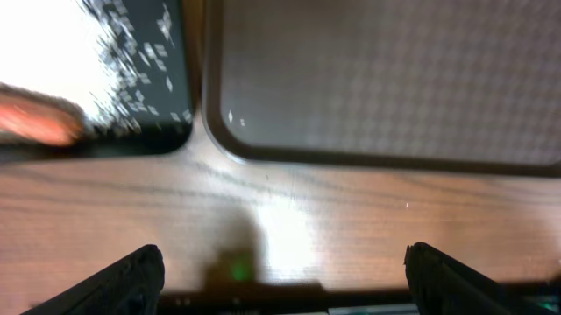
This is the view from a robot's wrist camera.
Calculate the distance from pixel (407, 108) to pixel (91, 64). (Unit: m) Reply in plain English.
The straight-line distance between pixel (407, 108) and pixel (91, 64) is 0.278 metres.
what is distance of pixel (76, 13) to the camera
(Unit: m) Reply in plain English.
Pixel (76, 13) appears at a camera distance of 0.216 metres.
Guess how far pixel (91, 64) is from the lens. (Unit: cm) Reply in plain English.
The camera is separated from pixel (91, 64) by 22.7 centimetres.
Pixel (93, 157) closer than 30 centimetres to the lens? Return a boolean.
True
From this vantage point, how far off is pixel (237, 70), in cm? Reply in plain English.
Pixel (237, 70) has a depth from the camera of 24.3 centimetres.
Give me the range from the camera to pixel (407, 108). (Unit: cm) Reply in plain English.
Looking through the camera, pixel (407, 108) is about 27.1 centimetres away.
